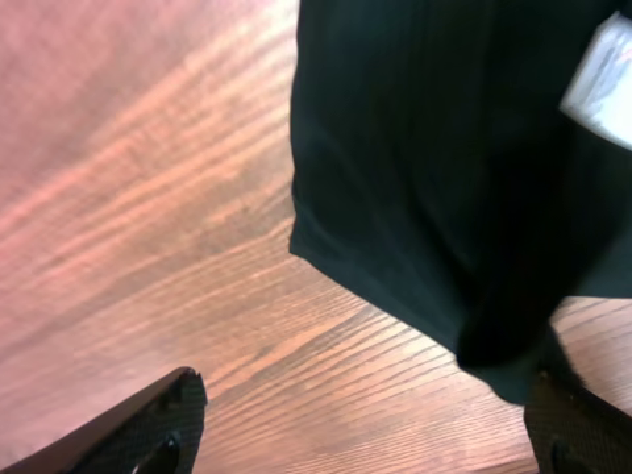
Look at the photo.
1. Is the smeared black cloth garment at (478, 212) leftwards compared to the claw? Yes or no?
No
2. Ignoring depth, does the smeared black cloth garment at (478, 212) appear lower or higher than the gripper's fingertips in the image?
Higher
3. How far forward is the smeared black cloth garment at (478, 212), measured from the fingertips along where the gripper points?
About 5.1 inches
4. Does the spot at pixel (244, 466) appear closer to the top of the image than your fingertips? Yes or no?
No
